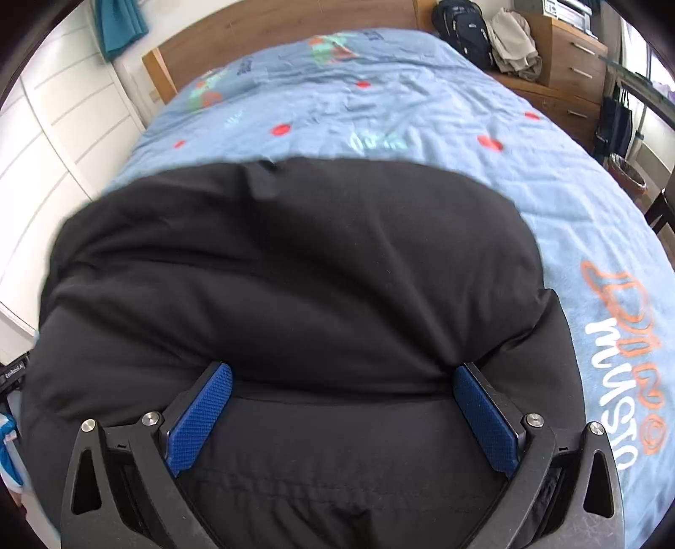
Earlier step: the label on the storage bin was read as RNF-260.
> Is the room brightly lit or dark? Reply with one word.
Bright
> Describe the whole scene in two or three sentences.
A gripper with two fingers is at a puffy black fabric item lying on a bed. The bed has a light cover printed with dots and lettering, and a wooden headboard stands behind it. A backpack and a pale cloth sit near wooden drawers in the background, with white panelled doors on the left.
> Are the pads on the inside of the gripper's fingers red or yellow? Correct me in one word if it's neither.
Blue
> I want to know how far the point at (266, 374) is from the camera.
10.9cm
> Can you tell if the point at (402, 308) is closer to the camera than the bedspread @ (422, 113)?
yes
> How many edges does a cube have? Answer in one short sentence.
A cube has twelve edges.
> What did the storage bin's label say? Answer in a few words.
It said RNF-260.
